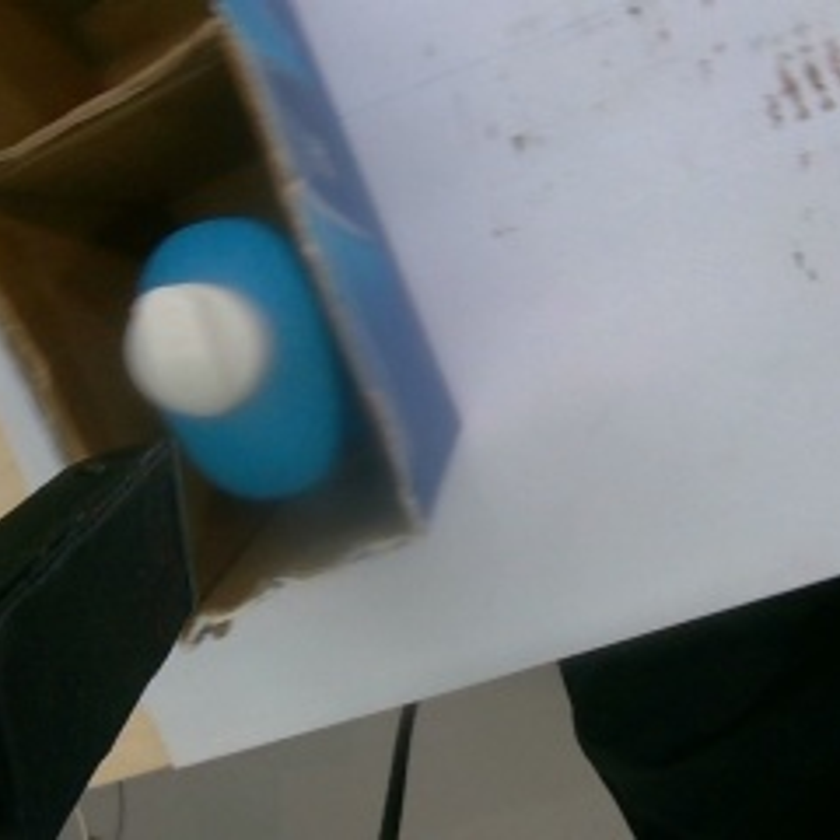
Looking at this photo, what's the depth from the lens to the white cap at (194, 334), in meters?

around 0.188 meters

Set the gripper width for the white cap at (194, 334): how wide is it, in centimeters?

around 3.6 centimeters

